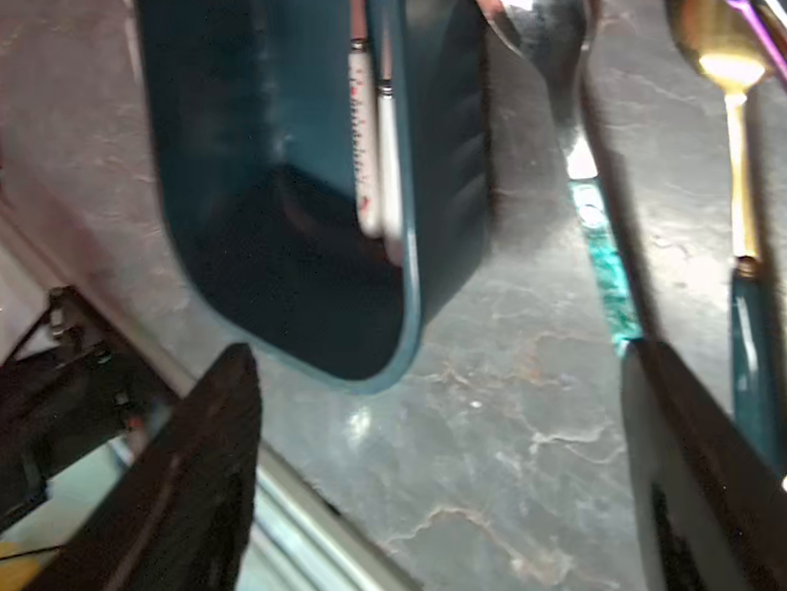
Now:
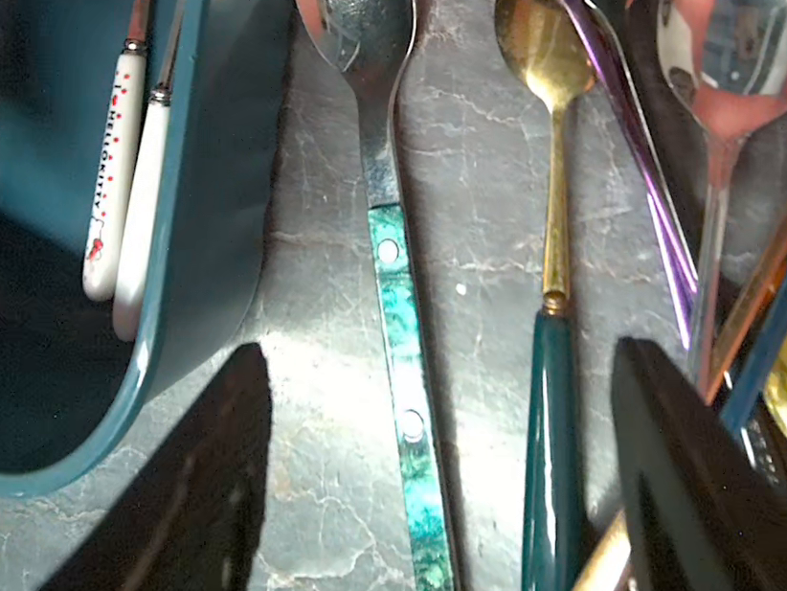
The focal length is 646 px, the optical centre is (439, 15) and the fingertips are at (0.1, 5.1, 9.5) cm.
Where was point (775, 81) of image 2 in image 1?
out of view
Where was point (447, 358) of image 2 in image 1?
[654, 298]
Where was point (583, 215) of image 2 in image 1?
[772, 185]
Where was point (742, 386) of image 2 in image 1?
out of view
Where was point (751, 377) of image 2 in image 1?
out of view
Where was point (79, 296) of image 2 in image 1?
[361, 233]
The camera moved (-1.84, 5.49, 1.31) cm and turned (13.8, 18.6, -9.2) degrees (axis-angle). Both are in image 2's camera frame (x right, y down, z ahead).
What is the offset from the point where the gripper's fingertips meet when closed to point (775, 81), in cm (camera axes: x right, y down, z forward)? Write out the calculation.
In image 1: out of view, so can't triangulate
Estimated depth ~ 16.7 cm
Right of the camera = (x - centre x) * depth / focal length = (775 - 439) * 16.7 / 646 = 8.7 cm
Down from the camera = (y - centre y) * depth / focal length = (81 - 15) * 16.7 / 646 = 1.7 cm
From the fingertips = (right, down, depth) - fingertips = (8.7, 1.7, 16.7) - (0.1, 5.1, 9.5) = (8.6, -3.4, 7.2) cm
Between the fingers? no
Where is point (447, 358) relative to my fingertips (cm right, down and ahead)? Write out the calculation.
In image 1: (654, 298)
Lens distortion: small
Corrected for the turn = (654, 298) rotated by (-13.8, -18.6, 9.2) degrees = (387, 509)
Parallax in y = 509 - 358 = 151 px
Pixels from centre = 509 - 15 = 494 px
Depth = (focal length * move down - pixels from centre * move ahead) / parallax = (646 * 5.49 - 494 * 1.31) / 151 = (3546.54 - 647.14) / 151 = 2899.4 / 151 = 19.2 cm
Right of the camera ~ 0.2 cm
Down from the camera ~ 9.5 cm
From the fingertips = (right, down, depth) - fingertips = (0.2, 9.5, 19.2) - (0.1, 5.1, 9.5) = (0.1, 4.4, 9.7) cm
Between the fingers? no
